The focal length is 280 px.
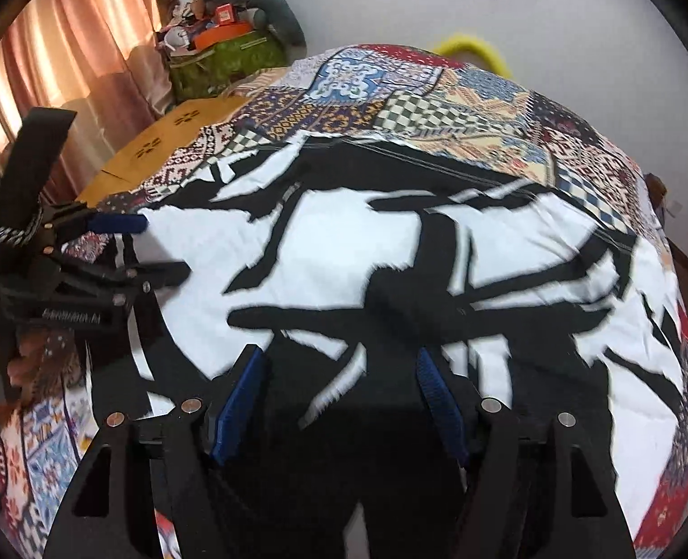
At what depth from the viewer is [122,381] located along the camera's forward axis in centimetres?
11.0

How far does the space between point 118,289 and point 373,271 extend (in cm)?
13.3

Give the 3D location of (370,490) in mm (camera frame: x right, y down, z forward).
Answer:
(11, 80, 84)

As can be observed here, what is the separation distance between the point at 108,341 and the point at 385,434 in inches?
6.88

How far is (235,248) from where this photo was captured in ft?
0.54

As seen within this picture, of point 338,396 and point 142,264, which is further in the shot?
point 142,264

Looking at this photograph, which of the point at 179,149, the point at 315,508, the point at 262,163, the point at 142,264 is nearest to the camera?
the point at 315,508

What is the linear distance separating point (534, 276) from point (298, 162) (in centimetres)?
17.8

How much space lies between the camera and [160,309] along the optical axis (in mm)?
144

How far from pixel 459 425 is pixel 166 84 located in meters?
1.94

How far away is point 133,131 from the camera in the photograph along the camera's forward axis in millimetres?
1056

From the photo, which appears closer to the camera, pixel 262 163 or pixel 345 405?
pixel 345 405

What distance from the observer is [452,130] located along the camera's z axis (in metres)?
0.28

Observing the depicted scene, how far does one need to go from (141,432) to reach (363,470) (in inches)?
3.14

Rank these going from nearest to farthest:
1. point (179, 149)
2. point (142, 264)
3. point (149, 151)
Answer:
point (142, 264) → point (179, 149) → point (149, 151)

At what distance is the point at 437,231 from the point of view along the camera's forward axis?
13.7 cm

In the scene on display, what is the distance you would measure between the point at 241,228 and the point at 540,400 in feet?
0.62

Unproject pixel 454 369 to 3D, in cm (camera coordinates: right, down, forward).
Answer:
(4.5, 3.6, 10.3)

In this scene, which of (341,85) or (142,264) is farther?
(341,85)

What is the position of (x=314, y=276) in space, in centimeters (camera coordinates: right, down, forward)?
(-1.4, -0.2, 13.9)

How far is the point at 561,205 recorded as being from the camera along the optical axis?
0.414 ft

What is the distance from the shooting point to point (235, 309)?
14.0 cm

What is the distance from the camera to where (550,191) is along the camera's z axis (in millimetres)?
136
